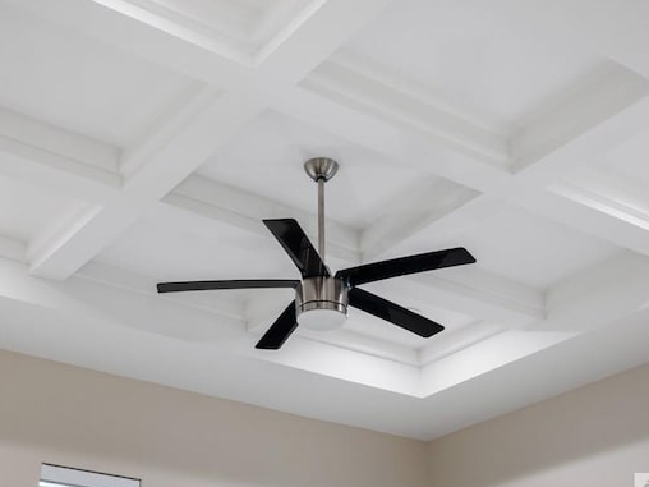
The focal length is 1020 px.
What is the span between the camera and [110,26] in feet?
8.51

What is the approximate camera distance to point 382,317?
3500 millimetres

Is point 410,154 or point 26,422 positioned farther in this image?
point 26,422

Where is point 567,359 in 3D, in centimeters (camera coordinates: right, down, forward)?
(105, 50, 439)

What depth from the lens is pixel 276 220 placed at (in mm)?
3113

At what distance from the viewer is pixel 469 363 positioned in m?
4.66

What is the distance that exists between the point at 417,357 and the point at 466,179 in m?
1.81

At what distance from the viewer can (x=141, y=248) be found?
3.98 m

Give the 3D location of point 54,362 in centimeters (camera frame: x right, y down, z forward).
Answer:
(-118, 52, 443)

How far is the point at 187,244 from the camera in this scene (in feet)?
12.9

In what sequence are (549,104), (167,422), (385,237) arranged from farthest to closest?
(167,422) > (385,237) > (549,104)

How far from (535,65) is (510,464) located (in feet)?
8.40

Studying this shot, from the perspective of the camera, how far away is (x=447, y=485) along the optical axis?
5302 mm

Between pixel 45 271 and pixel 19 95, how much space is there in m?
0.99

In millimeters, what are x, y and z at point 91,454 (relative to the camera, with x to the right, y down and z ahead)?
(-1004, 908, 4374)

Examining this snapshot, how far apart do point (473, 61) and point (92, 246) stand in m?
1.60

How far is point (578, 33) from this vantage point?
261cm

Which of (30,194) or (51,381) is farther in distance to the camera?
(51,381)

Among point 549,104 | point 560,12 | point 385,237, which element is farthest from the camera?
point 385,237

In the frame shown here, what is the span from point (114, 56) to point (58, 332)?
1.62 m

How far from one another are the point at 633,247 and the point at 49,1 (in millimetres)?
2251

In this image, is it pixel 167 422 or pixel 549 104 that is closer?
pixel 549 104

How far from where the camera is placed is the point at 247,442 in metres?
4.86
